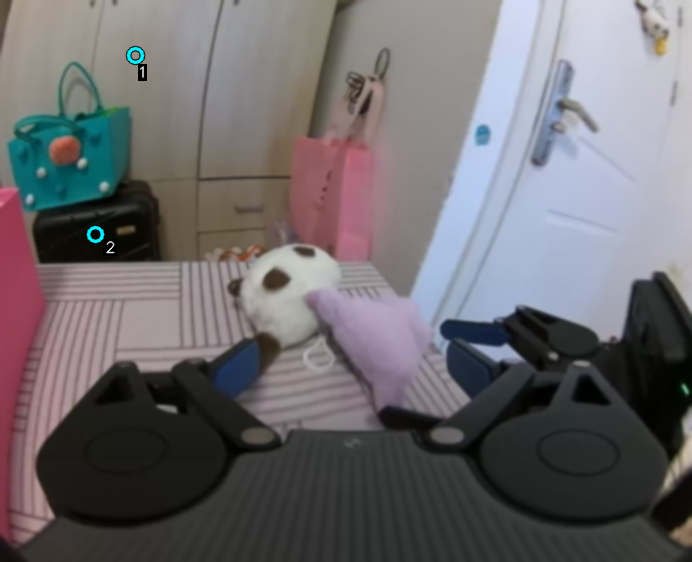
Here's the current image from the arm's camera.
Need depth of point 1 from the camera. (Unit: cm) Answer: 57.1
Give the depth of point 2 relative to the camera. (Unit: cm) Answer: 58.8
